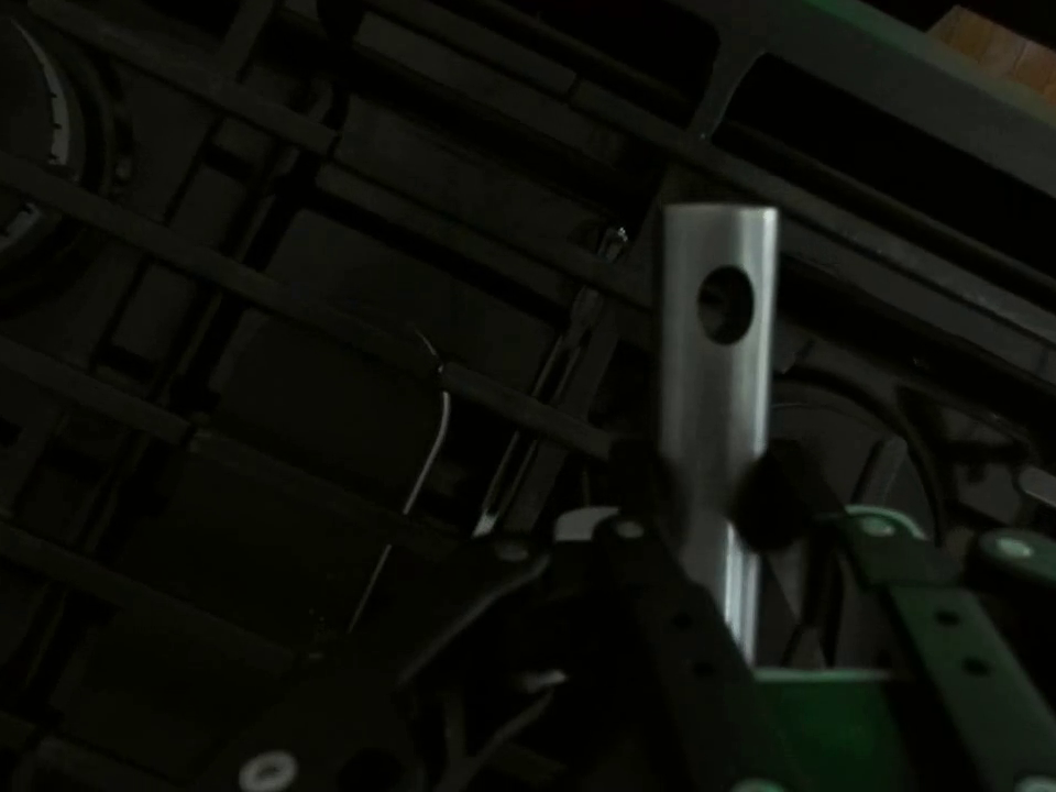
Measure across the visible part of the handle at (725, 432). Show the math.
Actual size: about 2.2 cm
Edges: (658, 429), (768, 434)
Size in pixels = sqrt((768 - 658)^2 + (434 - 429)^2) = 110 px
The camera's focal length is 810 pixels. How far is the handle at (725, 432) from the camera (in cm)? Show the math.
Depth = focal length * actual size / size in pixels = 810 * 2.2 / 110 = 16.2 cm
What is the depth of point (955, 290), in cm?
27.2
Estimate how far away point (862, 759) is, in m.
0.084
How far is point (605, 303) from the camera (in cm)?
27.4
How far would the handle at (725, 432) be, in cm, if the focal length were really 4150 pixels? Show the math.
Depth = focal length * actual size / size in pixels = 4150 * 2.2 / 110 = 83.0 cm
